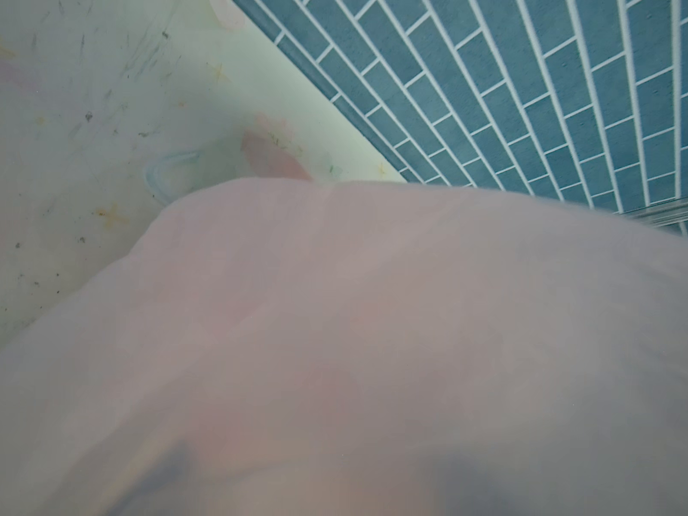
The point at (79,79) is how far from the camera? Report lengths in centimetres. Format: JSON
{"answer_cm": 24.4}
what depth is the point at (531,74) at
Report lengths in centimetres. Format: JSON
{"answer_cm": 49.6}
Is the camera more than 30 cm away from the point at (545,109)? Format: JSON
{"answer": true}
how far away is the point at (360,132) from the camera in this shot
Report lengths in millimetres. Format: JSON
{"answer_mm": 603}
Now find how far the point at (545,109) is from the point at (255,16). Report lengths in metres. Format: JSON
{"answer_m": 0.486}
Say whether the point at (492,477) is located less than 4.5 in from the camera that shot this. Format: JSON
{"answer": false}
